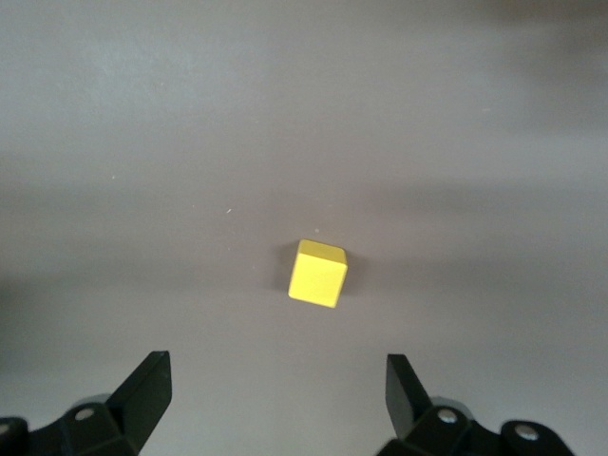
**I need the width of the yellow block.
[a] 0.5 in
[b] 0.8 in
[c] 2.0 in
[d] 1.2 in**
[c]

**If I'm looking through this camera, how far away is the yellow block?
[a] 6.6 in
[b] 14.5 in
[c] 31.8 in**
[b]

